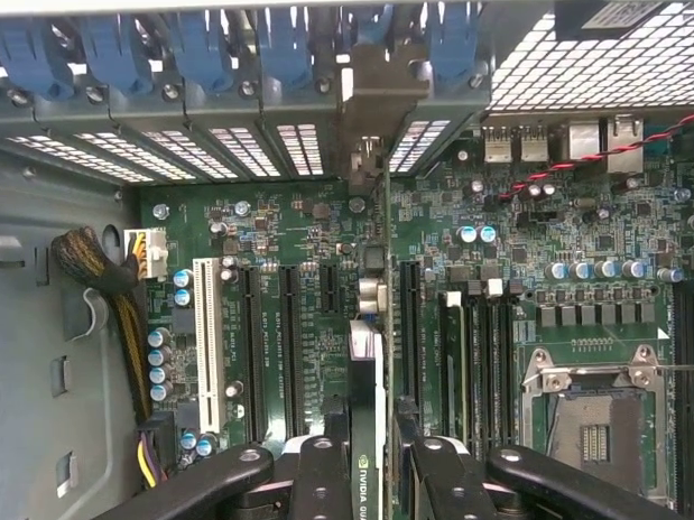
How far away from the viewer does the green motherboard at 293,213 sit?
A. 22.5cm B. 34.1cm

A

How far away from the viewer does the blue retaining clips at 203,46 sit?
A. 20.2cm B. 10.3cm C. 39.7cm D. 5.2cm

B

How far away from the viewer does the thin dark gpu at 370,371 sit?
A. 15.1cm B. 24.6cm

A

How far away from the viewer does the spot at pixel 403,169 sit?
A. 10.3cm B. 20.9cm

B

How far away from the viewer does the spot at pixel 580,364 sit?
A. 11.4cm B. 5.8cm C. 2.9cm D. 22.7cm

D

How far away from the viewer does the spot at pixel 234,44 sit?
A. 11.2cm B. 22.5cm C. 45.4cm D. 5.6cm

A

